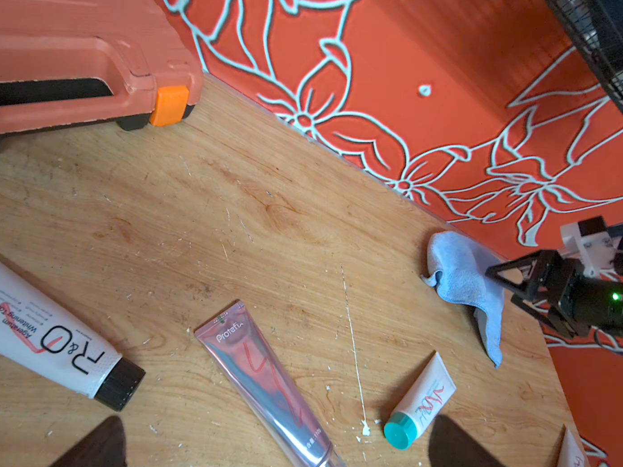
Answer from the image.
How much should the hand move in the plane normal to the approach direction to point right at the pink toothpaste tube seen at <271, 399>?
Left: 0.1 cm / down: 11.6 cm

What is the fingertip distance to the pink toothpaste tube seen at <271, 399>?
About 15.9 cm

